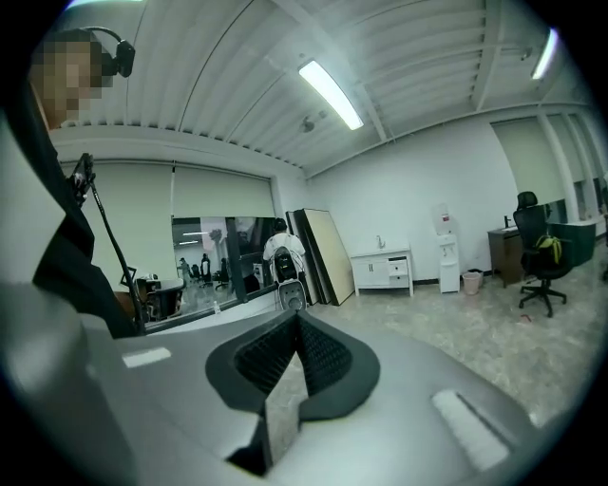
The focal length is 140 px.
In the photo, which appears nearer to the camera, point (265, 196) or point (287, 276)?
point (287, 276)

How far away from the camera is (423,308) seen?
1.508 m

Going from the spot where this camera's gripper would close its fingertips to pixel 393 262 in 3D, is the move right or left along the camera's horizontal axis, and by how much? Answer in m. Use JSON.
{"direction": "right", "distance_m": 1.398}

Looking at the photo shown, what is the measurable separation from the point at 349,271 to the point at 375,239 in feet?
2.790

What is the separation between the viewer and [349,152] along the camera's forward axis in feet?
8.643

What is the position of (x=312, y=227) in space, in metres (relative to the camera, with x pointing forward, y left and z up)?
(2.607, -0.202, 0.245)

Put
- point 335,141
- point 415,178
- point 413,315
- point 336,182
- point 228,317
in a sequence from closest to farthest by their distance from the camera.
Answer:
point 413,315
point 228,317
point 415,178
point 335,141
point 336,182

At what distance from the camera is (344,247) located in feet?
10.320

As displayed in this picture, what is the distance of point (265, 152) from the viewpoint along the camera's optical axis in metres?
2.451

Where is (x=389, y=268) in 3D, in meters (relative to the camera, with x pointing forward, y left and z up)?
(1.978, -1.343, -0.420)

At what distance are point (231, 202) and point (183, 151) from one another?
107.6 centimetres

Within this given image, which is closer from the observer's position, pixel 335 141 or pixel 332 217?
pixel 335 141

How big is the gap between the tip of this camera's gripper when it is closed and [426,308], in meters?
2.347

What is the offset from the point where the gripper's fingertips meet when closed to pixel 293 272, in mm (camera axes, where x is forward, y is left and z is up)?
(1710, 95, -361)

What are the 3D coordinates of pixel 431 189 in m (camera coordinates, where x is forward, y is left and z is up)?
(1.928, -2.290, 0.901)

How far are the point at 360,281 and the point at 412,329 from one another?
1.310 meters

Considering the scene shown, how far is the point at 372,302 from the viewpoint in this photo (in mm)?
2150

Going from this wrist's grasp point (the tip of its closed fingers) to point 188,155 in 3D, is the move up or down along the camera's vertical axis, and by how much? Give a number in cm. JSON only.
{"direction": "up", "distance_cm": 129.4}

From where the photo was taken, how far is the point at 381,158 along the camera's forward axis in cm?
241.5

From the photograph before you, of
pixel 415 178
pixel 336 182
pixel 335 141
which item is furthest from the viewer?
pixel 336 182

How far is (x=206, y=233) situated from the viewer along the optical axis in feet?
6.415

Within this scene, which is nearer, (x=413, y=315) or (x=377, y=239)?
(x=413, y=315)

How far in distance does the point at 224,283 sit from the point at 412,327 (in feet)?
8.647

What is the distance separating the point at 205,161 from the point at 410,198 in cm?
353.6

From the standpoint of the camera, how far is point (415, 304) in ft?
5.475

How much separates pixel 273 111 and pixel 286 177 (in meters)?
1.512

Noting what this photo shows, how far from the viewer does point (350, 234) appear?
119.85 inches
